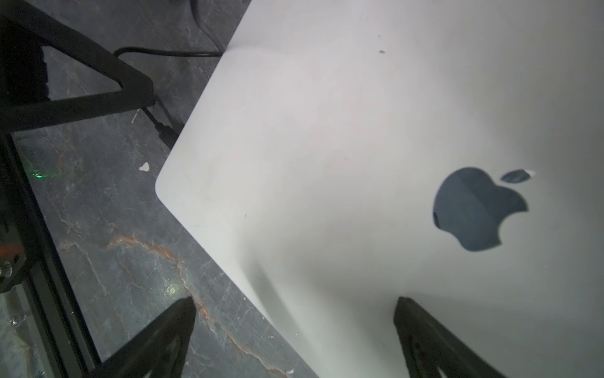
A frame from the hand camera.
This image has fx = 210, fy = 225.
Operator: Need depth of the spot at pixel (494, 65) from the camera. (in centimetres)
Robot: Approximately 8.7 cm
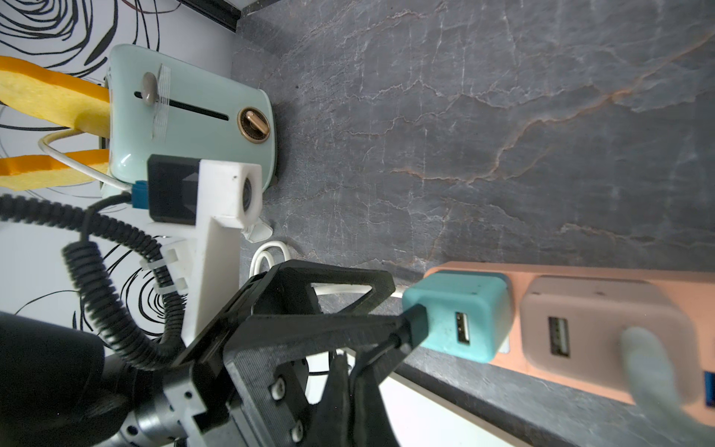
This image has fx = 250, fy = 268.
Operator: Need depth of the spot at pixel (286, 412) from the camera. (in centimetres)
Robot: Approximately 10.4 cm
